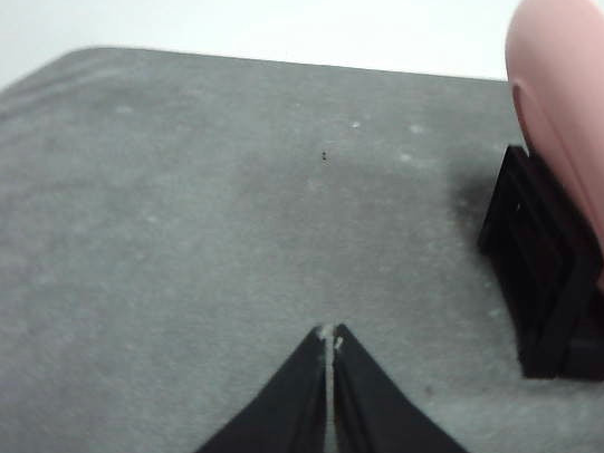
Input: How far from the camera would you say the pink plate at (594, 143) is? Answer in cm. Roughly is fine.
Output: 19 cm.
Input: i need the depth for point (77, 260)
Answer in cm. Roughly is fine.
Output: 33 cm.
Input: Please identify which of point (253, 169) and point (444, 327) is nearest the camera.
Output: Point (444, 327).
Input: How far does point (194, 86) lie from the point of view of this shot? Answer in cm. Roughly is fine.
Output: 61 cm.
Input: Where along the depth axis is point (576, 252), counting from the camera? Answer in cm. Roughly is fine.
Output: 22 cm.
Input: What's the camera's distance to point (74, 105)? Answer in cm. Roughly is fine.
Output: 54 cm.
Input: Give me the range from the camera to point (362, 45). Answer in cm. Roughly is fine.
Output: 69 cm.
